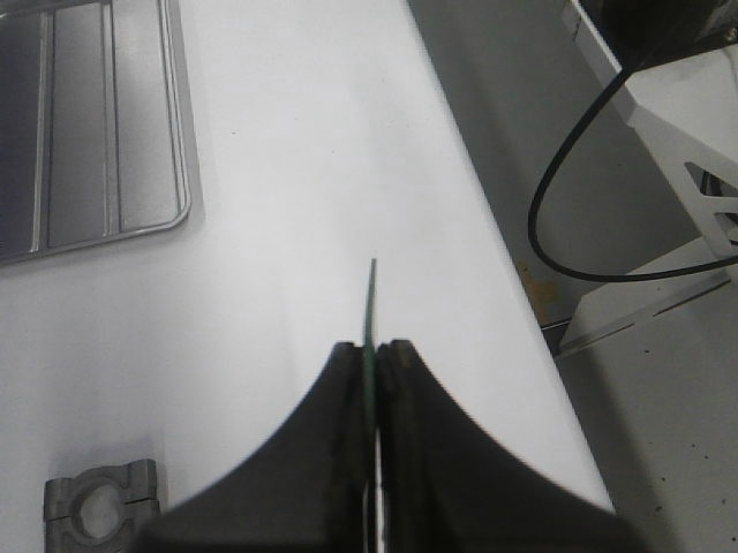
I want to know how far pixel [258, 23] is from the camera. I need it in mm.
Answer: 434
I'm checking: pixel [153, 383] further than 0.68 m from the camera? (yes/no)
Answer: No
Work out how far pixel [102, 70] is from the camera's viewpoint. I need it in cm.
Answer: 41.3
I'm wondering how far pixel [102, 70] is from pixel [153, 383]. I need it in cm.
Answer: 23.9
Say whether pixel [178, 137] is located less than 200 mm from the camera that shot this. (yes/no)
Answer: No
